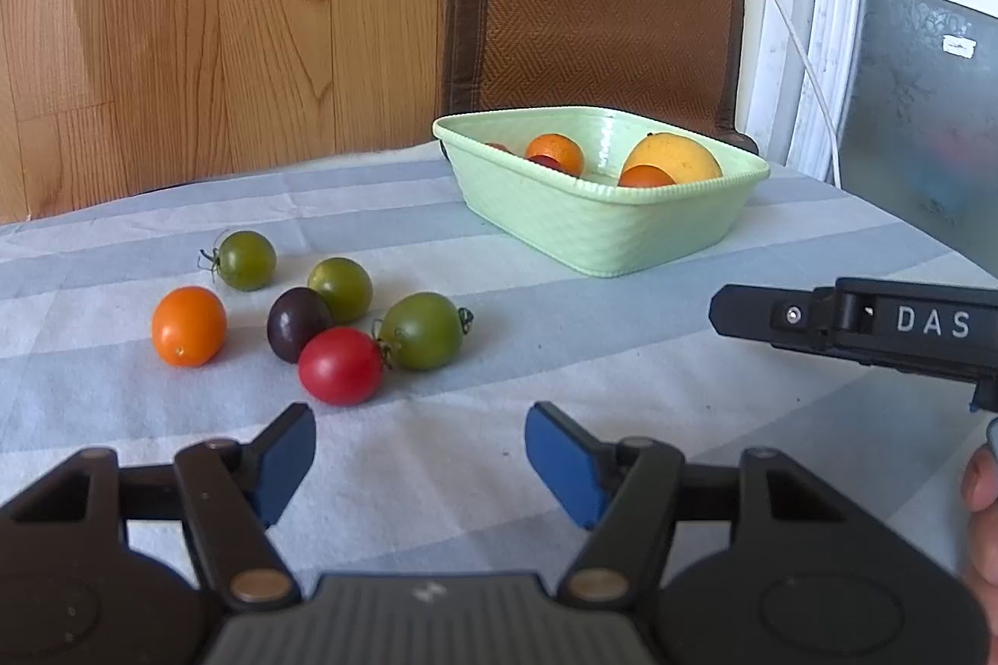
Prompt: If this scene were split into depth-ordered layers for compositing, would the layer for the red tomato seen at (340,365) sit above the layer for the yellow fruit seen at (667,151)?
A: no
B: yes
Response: B

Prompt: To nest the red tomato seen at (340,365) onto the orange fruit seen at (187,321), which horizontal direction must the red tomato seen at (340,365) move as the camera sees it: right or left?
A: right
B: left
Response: B

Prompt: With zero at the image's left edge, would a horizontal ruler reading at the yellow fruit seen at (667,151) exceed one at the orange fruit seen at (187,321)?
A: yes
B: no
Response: A

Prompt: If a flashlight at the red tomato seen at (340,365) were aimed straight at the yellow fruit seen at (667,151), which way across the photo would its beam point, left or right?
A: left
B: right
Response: B

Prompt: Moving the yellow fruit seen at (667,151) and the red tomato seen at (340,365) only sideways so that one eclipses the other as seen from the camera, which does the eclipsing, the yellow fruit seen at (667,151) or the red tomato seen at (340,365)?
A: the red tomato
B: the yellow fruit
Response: A

